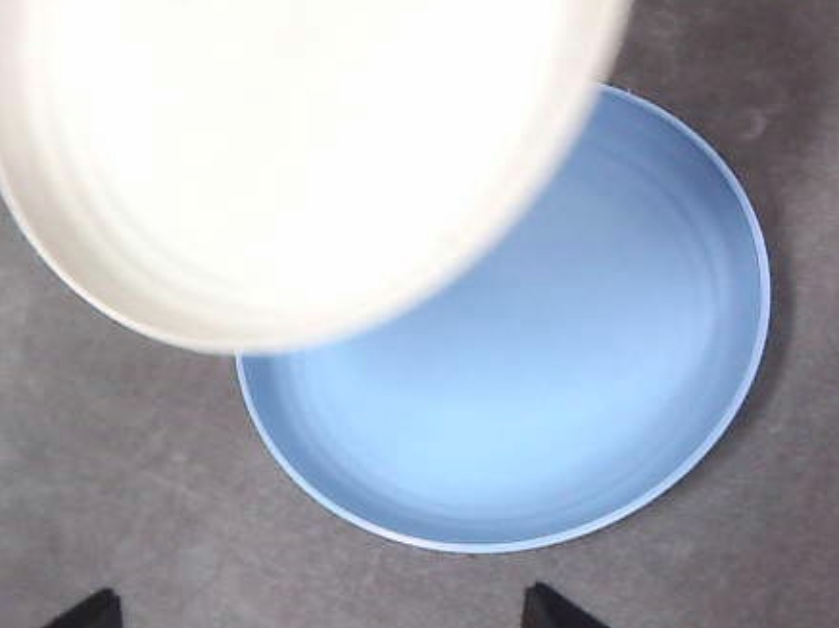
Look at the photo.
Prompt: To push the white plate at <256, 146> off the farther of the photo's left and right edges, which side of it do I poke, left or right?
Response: left

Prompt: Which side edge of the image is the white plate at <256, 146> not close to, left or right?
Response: right

